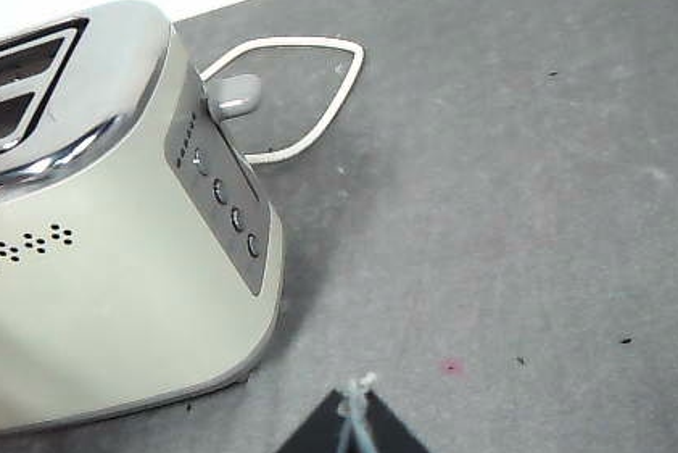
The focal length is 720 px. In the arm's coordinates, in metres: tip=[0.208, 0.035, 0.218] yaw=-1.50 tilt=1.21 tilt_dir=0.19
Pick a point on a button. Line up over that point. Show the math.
Button: at (221, 192)
Where the gripper would land: below the image
Offset right in the image ≈ -0.108 m
Offset up in the image ≈ 0.224 m
Image right, in the arm's axes = (cos(yaw), sin(yaw)) = (cos(-1.50), sin(-1.50)) = (0.071, -0.997)
Image up, in the arm's axes = (-sin(yaw), cos(yaw)) = (0.997, 0.071)
Move = offset right × image right + offset up × image up = -0.108 × (0.071, -0.997) + 0.224 × (0.997, 0.071) = (0.216, 0.124) m
New position = tip + move = (0.208, 0.035) + (0.216, 0.124) = (0.424, 0.159) m
Length of the move = √(0.216² + 0.124²) = 0.249 m
Lined up before moving (within 0.02 m)? 0.249 ≥ 0.02, so no
